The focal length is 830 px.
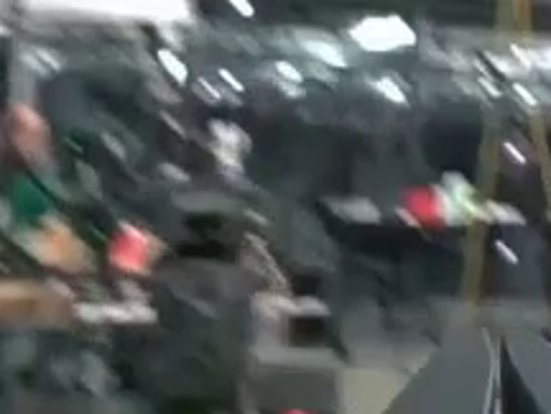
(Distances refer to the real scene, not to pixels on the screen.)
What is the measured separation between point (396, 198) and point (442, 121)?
48.5 cm

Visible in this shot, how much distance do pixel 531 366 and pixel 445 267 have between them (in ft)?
14.508

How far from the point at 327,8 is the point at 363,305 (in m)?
1.552

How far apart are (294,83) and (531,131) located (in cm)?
133.2

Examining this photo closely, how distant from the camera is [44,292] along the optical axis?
5.680 ft

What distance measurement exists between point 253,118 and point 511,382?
4.242 meters

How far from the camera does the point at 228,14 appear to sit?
169.60 inches

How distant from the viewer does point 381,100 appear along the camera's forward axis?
439.0 cm

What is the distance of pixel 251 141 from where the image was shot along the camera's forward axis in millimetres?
4298

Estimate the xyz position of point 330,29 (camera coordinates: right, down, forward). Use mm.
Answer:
(298, -916, 4356)

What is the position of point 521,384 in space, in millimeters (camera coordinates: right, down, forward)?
(26, 18, 83)

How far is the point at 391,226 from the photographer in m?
4.372

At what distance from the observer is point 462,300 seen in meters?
4.438

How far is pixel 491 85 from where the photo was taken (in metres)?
4.449

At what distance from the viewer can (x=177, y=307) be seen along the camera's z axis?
0.621 meters

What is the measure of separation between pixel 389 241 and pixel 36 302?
2.884m

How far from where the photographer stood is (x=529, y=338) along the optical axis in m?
0.095

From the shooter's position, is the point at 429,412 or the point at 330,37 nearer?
the point at 429,412

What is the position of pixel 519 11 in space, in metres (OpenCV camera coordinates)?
(1.342, -1.080, 4.455)
